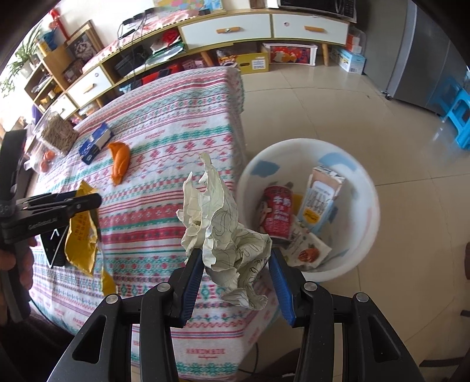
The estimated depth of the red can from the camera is 262 mm.
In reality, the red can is 46 mm wide.
